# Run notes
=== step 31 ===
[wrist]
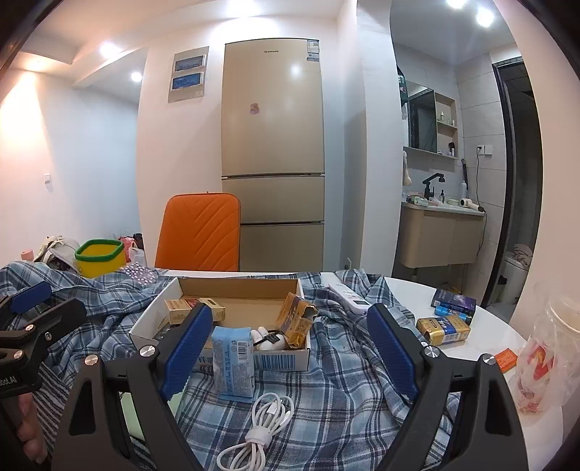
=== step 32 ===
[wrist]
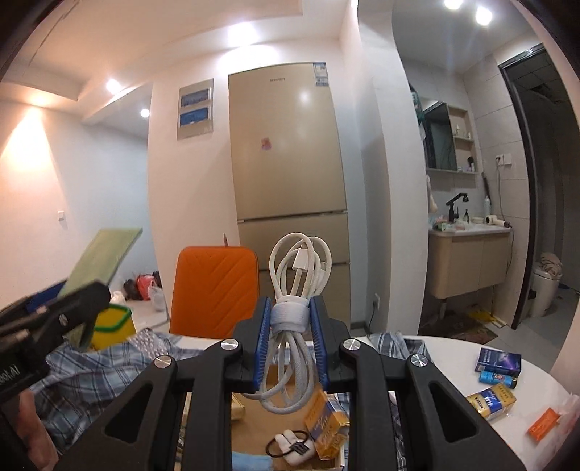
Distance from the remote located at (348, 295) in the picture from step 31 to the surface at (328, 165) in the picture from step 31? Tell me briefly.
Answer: Close to 139 centimeters.
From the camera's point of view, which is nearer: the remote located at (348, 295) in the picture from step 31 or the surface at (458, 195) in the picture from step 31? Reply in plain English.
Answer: The remote located at (348, 295) in the picture from step 31, by the look of it.
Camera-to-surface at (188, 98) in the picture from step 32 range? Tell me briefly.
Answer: Looks like 139 centimeters.
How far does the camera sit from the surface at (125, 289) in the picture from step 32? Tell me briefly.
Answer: Its depth is about 239 centimeters.
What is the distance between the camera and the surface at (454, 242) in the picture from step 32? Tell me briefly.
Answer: It's about 103 centimeters away.
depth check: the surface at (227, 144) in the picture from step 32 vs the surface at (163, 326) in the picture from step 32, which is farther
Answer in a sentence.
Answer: My answer is the surface at (163, 326) in the picture from step 32.
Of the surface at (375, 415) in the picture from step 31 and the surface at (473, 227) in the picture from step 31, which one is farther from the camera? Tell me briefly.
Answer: The surface at (473, 227) in the picture from step 31.
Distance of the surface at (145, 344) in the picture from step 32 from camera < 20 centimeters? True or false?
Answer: false
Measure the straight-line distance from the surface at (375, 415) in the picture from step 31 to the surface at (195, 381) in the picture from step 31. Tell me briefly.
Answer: Straight line: 21 centimeters.
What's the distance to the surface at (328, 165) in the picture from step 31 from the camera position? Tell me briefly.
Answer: 157 centimeters, roughly.
